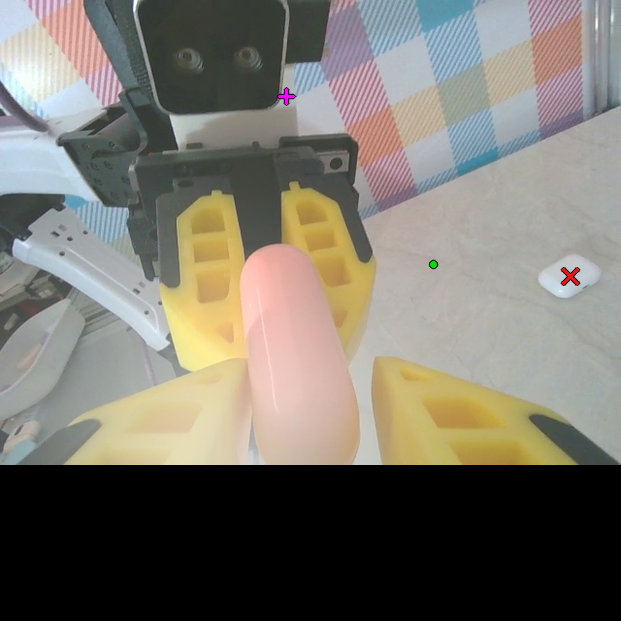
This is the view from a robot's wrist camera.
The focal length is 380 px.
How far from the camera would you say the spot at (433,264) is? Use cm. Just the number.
56.6

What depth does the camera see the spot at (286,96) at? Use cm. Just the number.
15.3

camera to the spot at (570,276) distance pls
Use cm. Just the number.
43.6

